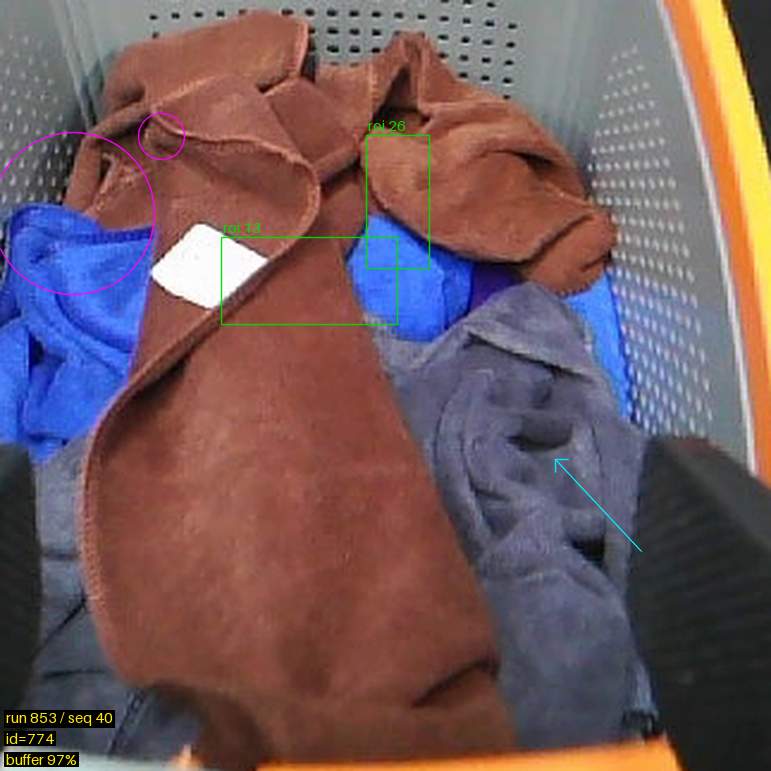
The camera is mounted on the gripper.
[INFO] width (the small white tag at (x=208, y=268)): 2.8 cm
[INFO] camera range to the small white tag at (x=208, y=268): 40.8 cm
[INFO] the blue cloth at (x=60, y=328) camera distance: 43.3 cm
